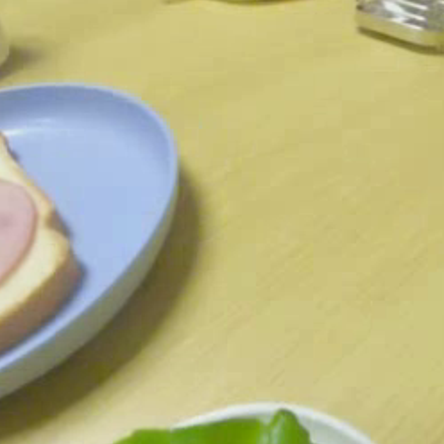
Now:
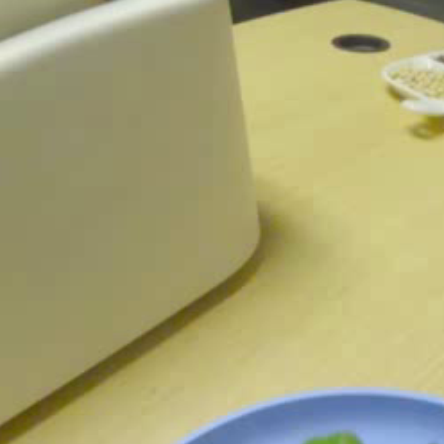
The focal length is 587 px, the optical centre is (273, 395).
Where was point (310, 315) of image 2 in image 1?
hidden
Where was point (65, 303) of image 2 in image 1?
out of view
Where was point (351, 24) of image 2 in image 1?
out of view
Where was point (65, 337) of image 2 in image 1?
out of view
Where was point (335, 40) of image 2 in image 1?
out of view
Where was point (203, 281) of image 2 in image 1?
out of view
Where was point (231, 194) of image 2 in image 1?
out of view
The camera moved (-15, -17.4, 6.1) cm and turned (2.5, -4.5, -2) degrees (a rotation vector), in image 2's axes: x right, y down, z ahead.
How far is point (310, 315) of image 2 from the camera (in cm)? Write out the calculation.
Match in image 1: hidden, so can't triangulate
Depth ≈ 28.7 cm
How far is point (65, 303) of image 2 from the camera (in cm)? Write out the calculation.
Match in image 1: out of view, so can't triangulate
Depth ≈ 21.8 cm
